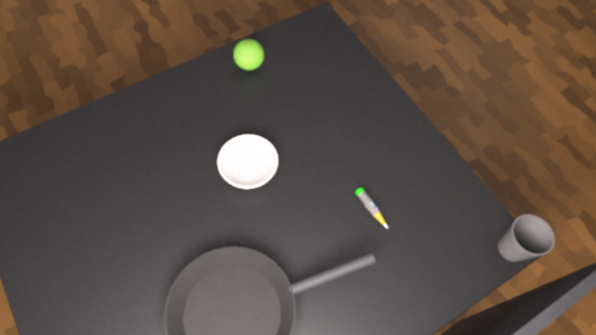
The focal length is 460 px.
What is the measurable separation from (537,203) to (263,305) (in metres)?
1.279

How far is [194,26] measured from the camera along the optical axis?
6.676 ft

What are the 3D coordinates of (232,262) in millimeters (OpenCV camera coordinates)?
(-132, 191, 918)

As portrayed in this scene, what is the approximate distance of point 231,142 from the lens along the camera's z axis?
40.02 inches

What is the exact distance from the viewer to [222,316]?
878 mm

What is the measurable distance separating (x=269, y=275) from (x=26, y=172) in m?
0.582

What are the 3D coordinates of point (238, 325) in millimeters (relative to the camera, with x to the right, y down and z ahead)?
(-114, 299, 872)

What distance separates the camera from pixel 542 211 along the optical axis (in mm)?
1706

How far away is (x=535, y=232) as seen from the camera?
0.933m

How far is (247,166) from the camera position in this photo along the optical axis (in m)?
1.024

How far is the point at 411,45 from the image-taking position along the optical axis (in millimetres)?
2043

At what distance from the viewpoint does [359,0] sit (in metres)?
2.154

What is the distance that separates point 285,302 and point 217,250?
16.4 cm

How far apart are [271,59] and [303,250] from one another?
1.659 feet
